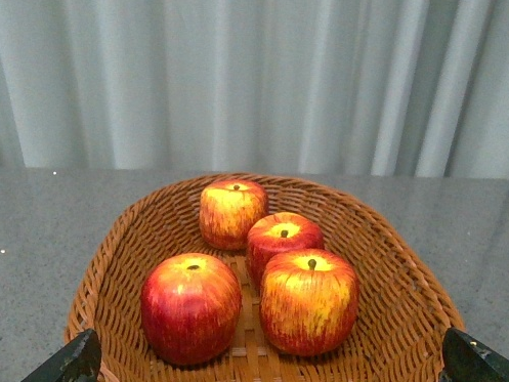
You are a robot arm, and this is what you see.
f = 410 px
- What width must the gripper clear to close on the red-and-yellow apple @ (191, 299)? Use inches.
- 2.5 in
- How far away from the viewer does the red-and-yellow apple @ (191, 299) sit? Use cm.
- 25.5 cm
